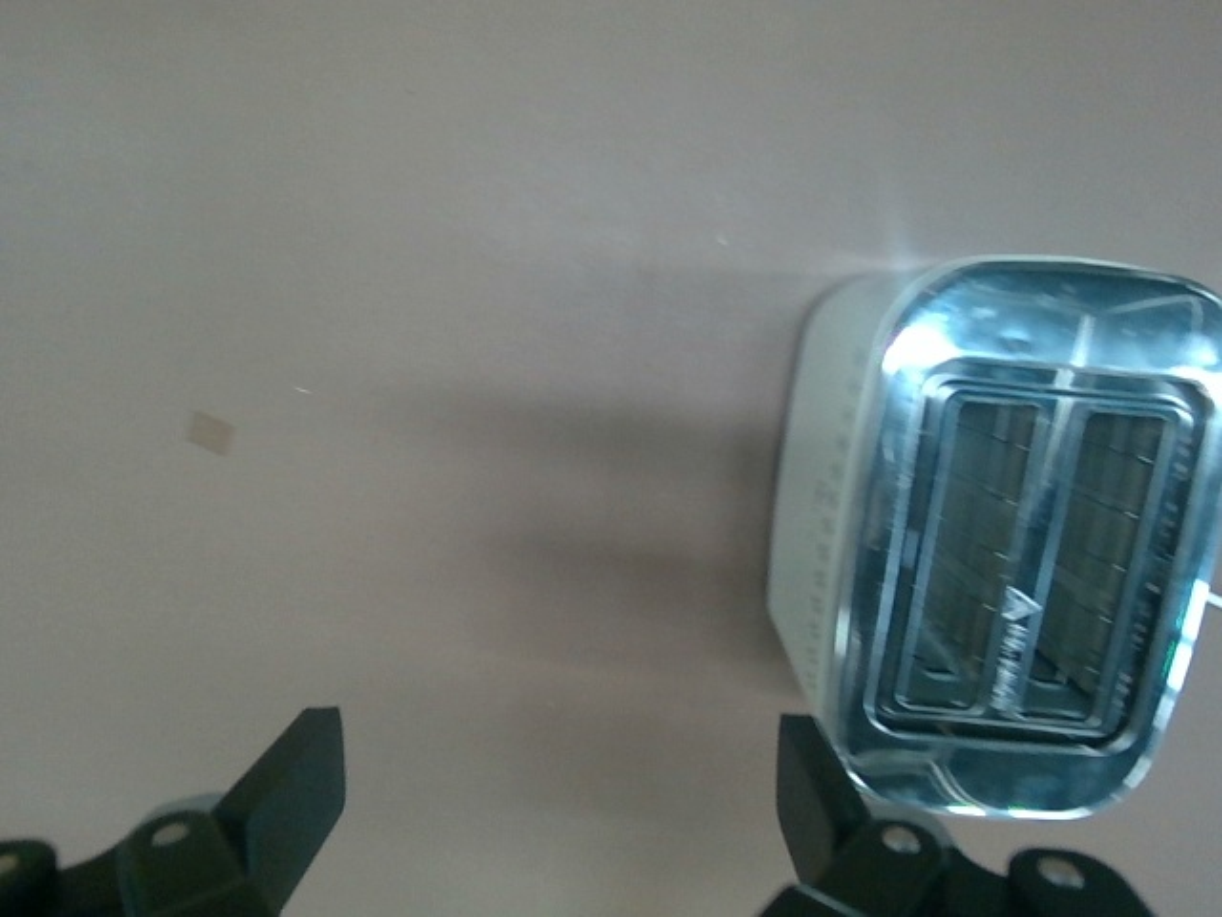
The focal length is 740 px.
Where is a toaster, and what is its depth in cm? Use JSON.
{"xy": [995, 543], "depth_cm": 32.7}
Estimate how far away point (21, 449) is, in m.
0.51
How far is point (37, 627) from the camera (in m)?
0.53
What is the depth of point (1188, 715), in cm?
51.9
